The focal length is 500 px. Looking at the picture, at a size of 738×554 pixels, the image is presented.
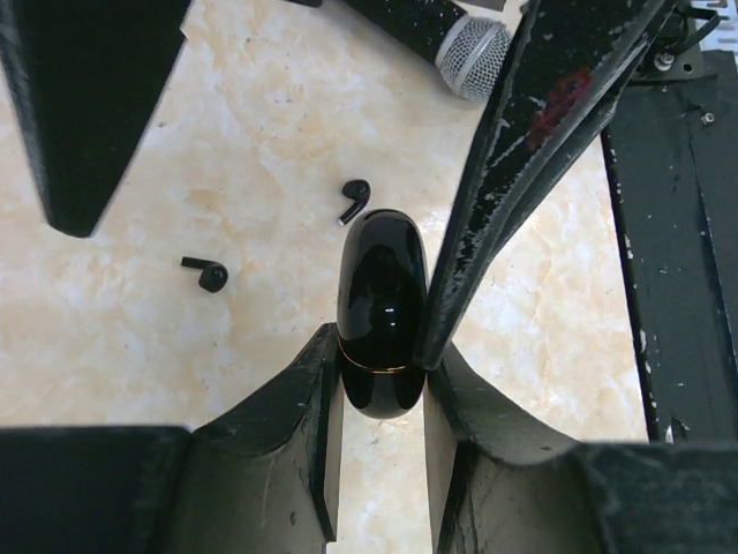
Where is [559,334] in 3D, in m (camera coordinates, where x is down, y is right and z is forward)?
(0.037, 0.125, 0.323)

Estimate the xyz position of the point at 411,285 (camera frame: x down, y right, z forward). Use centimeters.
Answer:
(0.2, 1.0, 12.3)

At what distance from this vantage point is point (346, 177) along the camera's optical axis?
330 millimetres

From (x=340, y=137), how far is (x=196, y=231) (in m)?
0.112

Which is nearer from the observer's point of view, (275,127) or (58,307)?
(58,307)

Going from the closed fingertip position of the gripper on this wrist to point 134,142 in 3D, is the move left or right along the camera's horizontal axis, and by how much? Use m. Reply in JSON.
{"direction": "left", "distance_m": 0.067}

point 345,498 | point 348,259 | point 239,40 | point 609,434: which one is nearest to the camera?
point 348,259

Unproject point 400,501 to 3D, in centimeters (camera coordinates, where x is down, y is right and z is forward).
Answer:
(13.3, 1.9, 29.4)

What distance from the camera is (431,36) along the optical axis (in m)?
0.319

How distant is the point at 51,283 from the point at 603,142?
14.87 inches

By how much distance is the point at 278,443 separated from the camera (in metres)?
0.066

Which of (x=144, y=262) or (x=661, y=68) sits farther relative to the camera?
(x=661, y=68)

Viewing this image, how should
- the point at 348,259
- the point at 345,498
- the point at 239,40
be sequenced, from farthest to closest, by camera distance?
the point at 239,40 > the point at 345,498 > the point at 348,259

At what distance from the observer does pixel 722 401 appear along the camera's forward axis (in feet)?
1.055

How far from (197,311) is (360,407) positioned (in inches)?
8.20

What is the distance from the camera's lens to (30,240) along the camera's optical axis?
303 millimetres

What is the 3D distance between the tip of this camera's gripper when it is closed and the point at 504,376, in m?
0.189

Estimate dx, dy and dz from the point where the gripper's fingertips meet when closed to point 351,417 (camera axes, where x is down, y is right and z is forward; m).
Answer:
(0.065, -0.015, 0.152)

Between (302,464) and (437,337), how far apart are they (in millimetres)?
37

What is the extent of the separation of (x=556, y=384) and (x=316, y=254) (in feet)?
0.573

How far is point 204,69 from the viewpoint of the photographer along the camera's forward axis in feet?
1.099

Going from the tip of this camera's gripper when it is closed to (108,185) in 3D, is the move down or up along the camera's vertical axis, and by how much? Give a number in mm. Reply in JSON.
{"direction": "up", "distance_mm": 43}

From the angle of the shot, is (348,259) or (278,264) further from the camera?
(278,264)

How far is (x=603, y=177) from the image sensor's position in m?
0.348

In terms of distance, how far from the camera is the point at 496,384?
313 millimetres

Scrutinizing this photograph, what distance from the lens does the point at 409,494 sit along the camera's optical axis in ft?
0.968

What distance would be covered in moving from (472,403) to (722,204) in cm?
35.7
